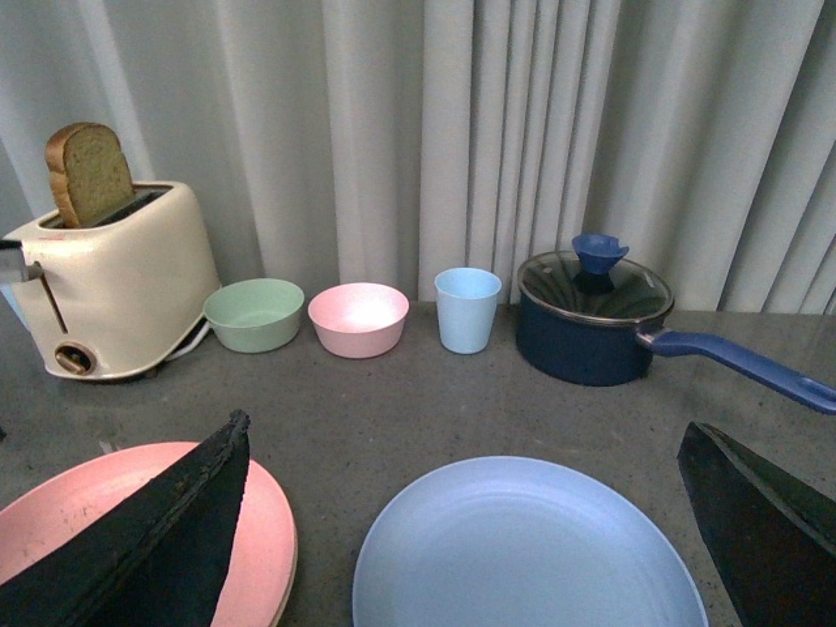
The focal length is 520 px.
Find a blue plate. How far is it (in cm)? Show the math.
Pixel: (523, 550)
Edges: (365, 541), (668, 541)
Span in the image = 668 - 365 = 303 px
True span ≈ 21.2 cm
Distance = focal length * true span / span in the image = 520 * 21.2 / 303 = 36.4 cm
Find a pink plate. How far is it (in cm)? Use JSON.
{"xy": [268, 536], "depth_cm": 36.8}
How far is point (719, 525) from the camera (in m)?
0.09
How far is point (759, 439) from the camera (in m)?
0.49
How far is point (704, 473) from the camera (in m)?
0.09
